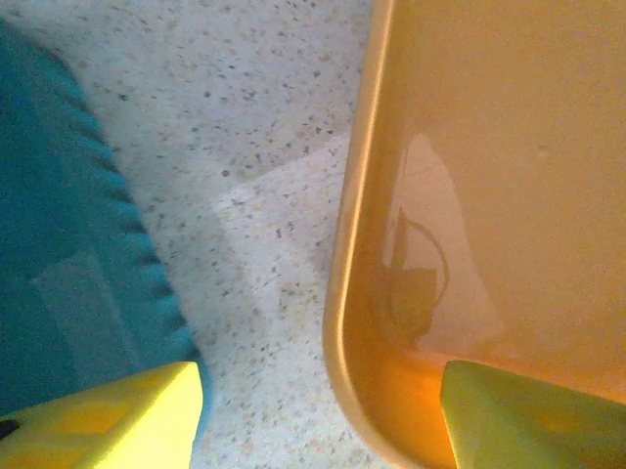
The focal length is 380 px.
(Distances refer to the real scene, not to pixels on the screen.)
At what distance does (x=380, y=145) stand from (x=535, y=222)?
3.12 inches

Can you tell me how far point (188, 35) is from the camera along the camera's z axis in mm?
188

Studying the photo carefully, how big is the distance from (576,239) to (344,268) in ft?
0.400

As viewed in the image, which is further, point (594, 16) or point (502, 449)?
point (594, 16)

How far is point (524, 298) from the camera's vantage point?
0.175 m

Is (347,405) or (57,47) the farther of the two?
(57,47)

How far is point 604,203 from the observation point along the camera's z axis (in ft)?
0.558

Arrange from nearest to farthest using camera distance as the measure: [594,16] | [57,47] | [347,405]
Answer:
[347,405]
[594,16]
[57,47]

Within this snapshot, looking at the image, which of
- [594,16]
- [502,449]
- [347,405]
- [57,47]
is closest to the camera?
[502,449]

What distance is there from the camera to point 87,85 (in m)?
0.194

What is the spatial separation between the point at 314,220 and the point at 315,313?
0.147 ft

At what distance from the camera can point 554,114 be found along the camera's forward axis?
0.563 feet

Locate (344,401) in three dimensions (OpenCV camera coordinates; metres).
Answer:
(0.009, 0.050, 0.117)

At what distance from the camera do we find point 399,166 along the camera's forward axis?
179 millimetres

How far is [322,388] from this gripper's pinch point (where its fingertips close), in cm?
10.1

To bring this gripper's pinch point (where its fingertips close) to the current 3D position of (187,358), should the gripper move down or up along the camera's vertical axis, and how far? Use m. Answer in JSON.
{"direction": "down", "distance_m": 0.021}

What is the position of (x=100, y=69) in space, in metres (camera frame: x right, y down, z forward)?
(-0.109, -0.086, 0.193)

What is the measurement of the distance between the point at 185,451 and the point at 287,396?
0.359 ft

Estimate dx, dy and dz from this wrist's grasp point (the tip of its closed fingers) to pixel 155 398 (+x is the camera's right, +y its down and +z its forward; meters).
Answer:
(-0.031, -0.005, -0.022)

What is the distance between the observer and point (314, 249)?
18.4 cm

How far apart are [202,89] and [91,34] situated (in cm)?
6.6

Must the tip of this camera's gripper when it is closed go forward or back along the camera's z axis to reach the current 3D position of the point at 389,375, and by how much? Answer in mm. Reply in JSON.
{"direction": "forward", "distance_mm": 73}

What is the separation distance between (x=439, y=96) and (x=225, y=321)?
0.149 meters

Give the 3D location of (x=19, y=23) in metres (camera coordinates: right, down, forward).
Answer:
(-0.153, -0.111, 0.197)

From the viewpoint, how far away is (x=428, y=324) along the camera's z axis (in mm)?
180

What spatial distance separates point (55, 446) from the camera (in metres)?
0.057

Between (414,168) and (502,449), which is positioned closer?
(502,449)
